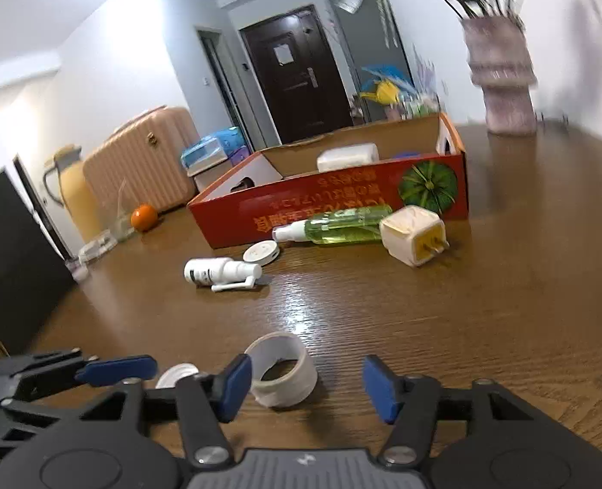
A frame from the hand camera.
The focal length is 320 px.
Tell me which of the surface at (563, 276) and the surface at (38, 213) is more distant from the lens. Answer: the surface at (38, 213)
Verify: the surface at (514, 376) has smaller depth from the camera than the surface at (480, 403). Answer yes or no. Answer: no
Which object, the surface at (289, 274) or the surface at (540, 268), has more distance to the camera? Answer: the surface at (289, 274)
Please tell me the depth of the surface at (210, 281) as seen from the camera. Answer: 327 millimetres
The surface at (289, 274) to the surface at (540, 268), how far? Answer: 229 millimetres
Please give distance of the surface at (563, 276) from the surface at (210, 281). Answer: 330 millimetres
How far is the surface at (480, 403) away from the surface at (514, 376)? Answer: 108 millimetres
